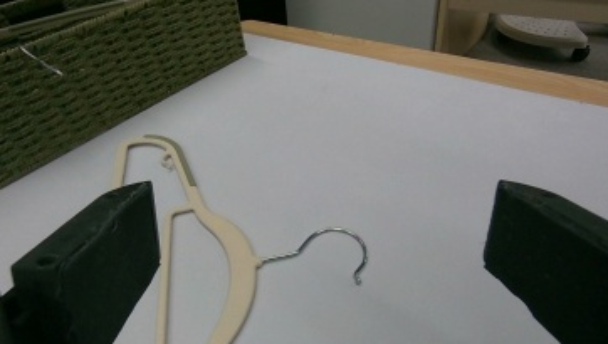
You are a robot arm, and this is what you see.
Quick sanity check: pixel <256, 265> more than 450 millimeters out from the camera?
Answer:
No
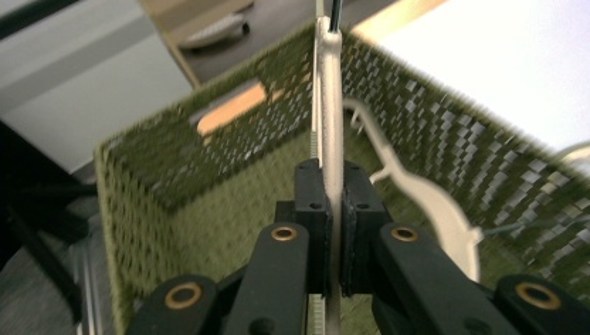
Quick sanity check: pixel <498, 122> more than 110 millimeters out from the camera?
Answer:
Yes
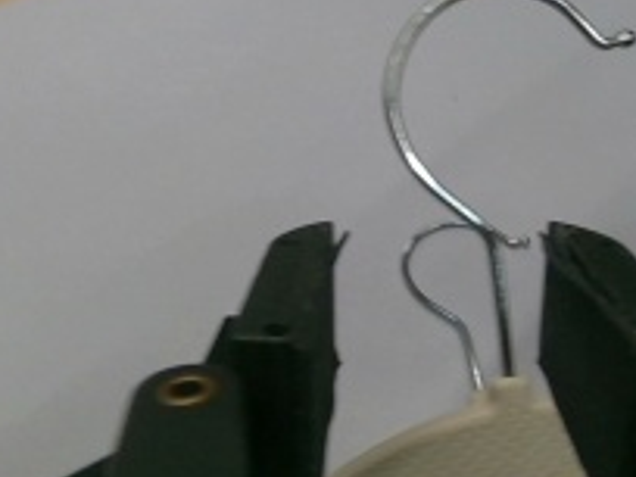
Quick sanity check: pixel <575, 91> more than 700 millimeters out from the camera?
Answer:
No
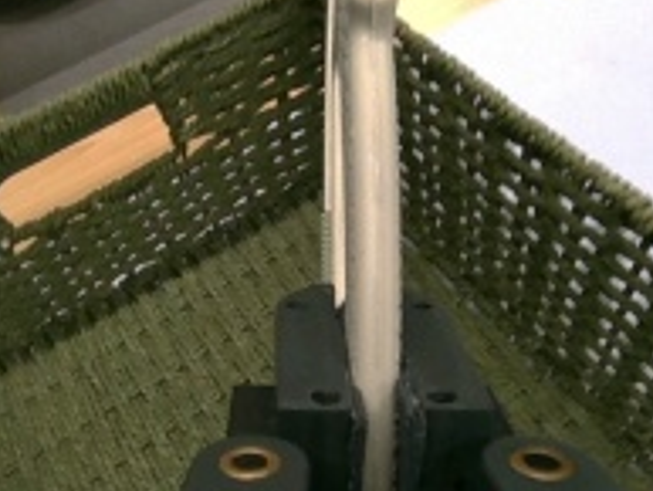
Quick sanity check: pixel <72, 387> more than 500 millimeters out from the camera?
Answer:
No
